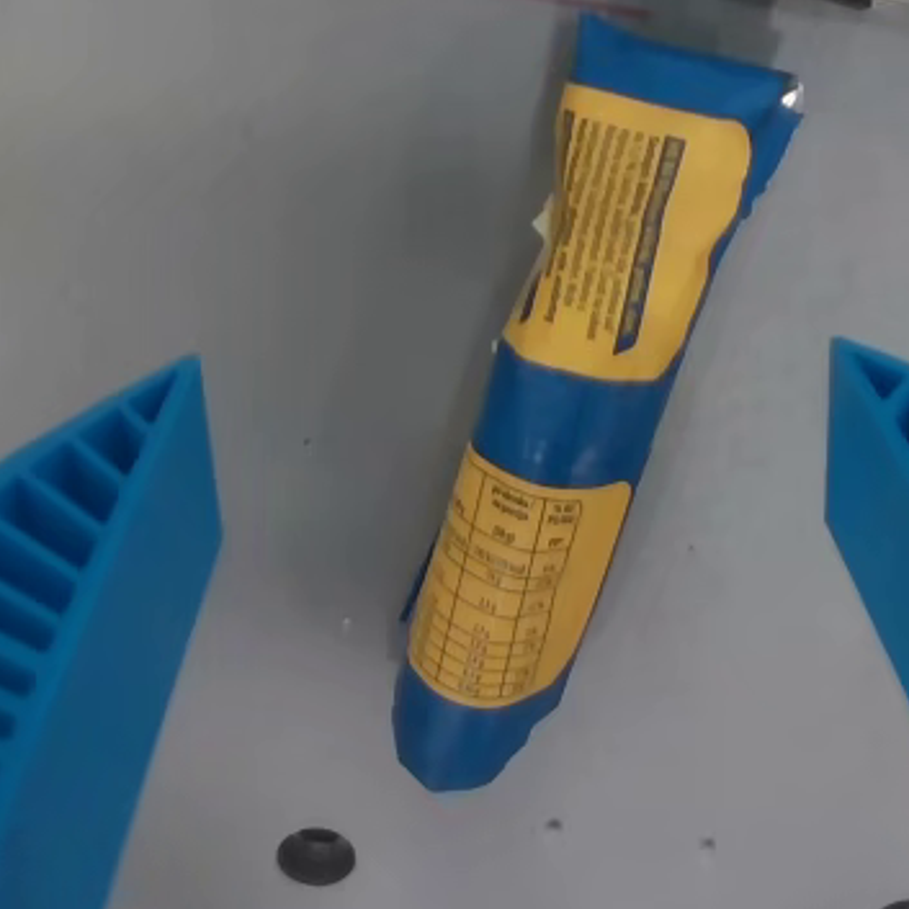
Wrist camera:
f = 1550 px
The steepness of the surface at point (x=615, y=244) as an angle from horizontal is 6°.
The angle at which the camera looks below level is 60°.
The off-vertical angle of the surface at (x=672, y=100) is 60°.
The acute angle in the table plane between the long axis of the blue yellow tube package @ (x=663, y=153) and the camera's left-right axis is 75°.
